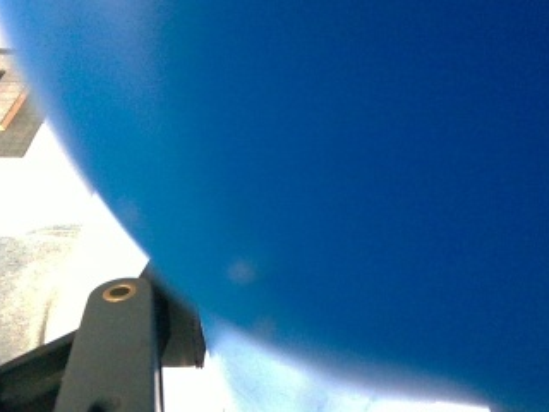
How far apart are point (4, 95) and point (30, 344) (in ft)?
4.74

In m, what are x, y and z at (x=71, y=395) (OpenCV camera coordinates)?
(-0.028, 0.026, 0.051)

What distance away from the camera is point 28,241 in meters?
0.35

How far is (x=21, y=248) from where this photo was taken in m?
0.34

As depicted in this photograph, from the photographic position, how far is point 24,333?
11.87 inches

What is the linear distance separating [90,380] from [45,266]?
32.6cm

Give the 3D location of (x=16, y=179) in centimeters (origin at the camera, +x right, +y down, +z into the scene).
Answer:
(-80.7, -8.3, 114.9)

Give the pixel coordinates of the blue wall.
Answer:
[388, 172]

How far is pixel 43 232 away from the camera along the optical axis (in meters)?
0.36

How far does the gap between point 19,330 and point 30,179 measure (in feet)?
3.38

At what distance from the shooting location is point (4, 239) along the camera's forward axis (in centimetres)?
35.0

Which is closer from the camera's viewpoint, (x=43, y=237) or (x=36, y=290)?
(x=36, y=290)

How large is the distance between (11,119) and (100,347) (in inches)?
62.63

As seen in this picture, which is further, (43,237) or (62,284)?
(43,237)

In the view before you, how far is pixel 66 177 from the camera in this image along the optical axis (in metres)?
1.15

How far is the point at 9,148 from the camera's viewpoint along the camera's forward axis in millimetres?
1231

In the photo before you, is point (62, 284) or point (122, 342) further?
point (62, 284)

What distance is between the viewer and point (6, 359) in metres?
0.29
